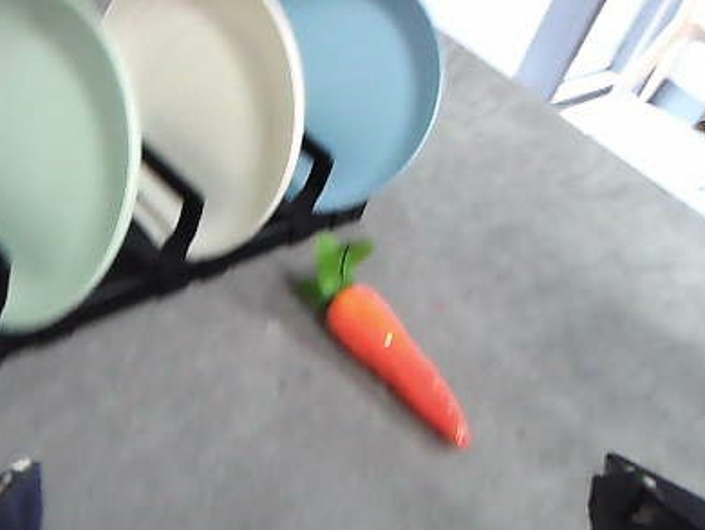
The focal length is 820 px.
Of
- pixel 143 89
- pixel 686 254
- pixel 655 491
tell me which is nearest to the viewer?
pixel 655 491

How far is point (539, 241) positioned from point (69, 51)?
492 mm

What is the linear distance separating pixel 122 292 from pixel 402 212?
0.307 meters

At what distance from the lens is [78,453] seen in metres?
0.461

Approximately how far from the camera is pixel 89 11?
46.6 centimetres

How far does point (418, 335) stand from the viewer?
646 millimetres

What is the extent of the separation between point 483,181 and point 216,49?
0.387m

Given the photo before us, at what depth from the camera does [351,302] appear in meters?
0.582

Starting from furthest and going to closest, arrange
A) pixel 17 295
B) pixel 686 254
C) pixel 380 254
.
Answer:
pixel 686 254 → pixel 380 254 → pixel 17 295

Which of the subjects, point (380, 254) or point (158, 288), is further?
point (380, 254)

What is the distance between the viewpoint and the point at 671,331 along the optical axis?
769 millimetres

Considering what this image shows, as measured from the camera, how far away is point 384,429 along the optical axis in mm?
555

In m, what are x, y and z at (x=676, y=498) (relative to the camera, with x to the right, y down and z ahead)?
(0.045, 0.032, 0.113)

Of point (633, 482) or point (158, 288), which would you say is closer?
point (633, 482)

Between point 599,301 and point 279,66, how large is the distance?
0.402 meters

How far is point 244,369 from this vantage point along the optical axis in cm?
55.4

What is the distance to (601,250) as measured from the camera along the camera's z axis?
0.840 meters

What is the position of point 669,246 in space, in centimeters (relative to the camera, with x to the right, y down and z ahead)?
(33.7, -1.8, 89.3)

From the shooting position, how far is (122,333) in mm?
544

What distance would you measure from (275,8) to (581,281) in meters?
0.415

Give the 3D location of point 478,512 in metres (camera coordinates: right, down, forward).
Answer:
(0.081, 0.161, 0.526)

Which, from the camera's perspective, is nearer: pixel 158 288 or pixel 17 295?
pixel 17 295

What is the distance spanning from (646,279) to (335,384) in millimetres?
401
